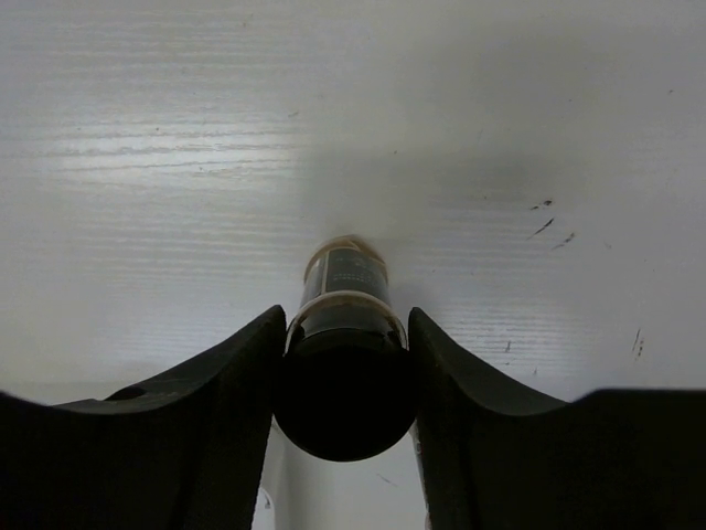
1. Work out how far the surface at column 130, row 405 is from the camera's viewpoint.
65 mm
2. Tell me which of the surface at column 105, row 379 and the surface at column 402, row 108 sits nearer to the lens.
the surface at column 402, row 108
3. Judging from the image, how far is the surface at column 633, row 208 from the surface at column 373, row 235?
127 mm
4. Can you tell how far the surface at column 633, row 208 is from the camera?
208 mm
